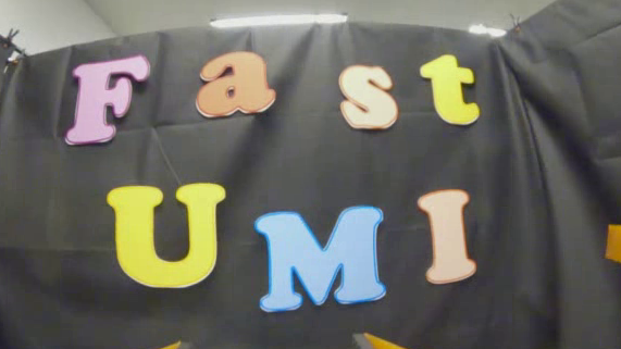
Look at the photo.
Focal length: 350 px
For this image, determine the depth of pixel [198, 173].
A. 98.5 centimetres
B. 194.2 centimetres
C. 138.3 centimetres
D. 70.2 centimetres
A
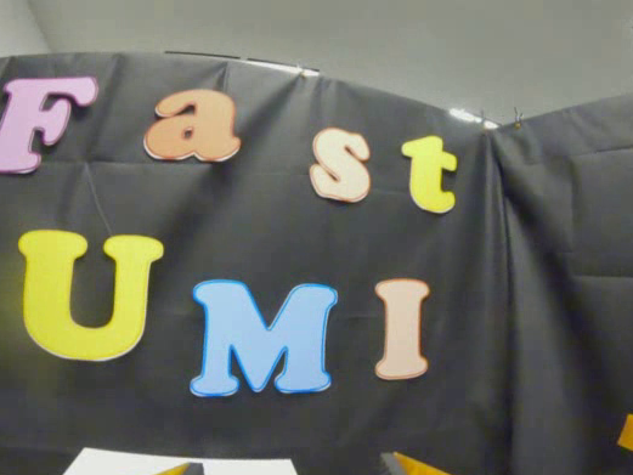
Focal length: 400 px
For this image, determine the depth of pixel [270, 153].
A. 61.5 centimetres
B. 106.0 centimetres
B
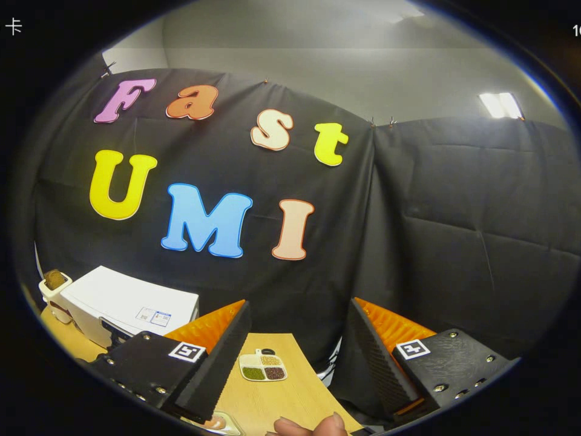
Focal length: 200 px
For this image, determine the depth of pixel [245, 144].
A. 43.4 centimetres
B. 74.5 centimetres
B
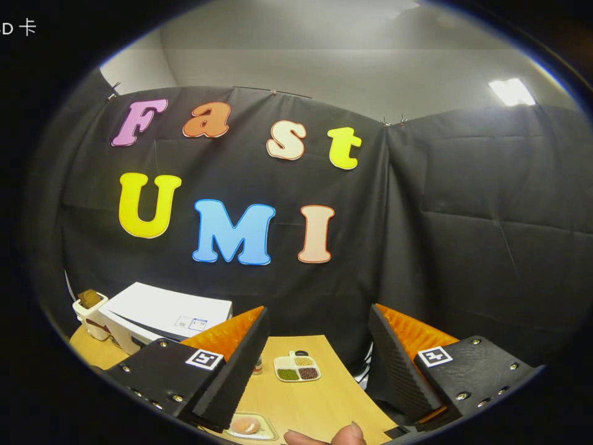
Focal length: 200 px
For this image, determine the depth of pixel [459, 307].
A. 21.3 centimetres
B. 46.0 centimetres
B
